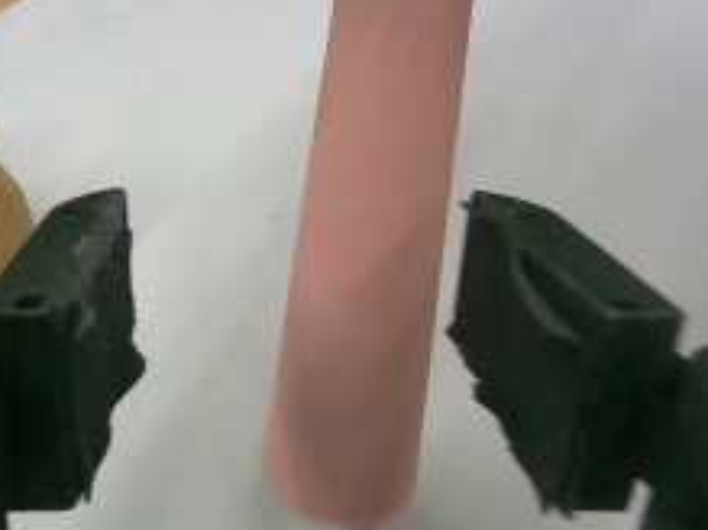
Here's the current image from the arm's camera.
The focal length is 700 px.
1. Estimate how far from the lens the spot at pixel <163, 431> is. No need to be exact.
18 cm
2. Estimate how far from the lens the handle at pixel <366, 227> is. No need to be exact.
13 cm
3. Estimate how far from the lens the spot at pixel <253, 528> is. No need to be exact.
16 cm
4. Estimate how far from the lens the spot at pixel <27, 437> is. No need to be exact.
8 cm
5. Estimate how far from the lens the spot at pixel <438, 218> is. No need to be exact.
13 cm
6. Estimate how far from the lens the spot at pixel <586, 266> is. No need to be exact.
9 cm
